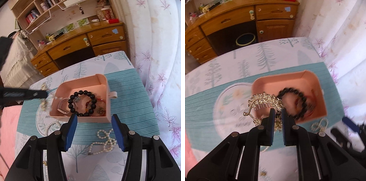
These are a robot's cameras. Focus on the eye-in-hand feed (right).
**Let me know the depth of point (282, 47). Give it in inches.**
Somewhere near 11.8 inches.

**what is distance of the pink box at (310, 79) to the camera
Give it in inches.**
Around 9.6 inches.

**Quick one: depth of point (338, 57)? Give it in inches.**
That's 13.2 inches.

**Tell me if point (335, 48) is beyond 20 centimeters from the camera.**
yes

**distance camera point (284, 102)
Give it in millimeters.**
241 millimeters or so.

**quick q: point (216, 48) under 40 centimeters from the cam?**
no

